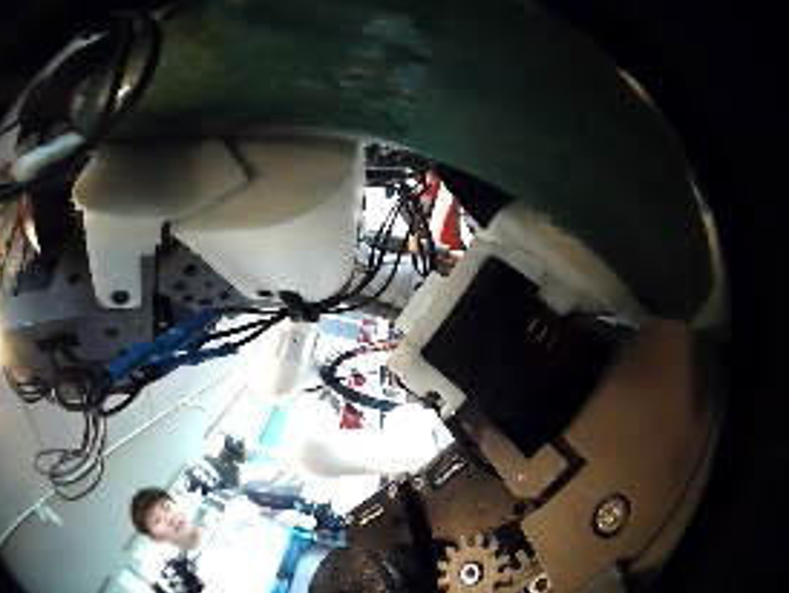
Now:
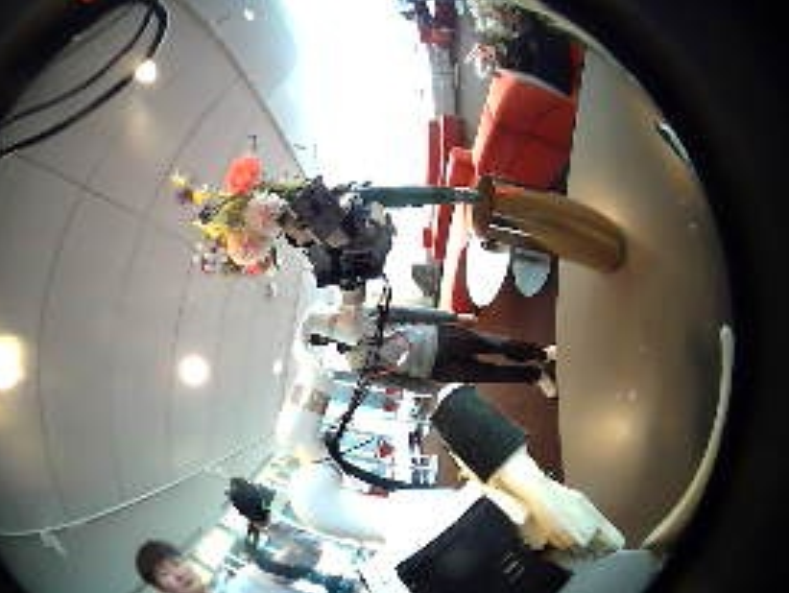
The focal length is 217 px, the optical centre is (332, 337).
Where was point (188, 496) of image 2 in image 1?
[170, 431]
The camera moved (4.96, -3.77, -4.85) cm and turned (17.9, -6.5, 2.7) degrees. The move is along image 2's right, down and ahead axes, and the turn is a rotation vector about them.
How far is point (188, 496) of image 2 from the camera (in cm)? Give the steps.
Match in image 1: (170, 431)
Lens distortion: too large to triangulate
Estimated depth ≈ 180.7 cm
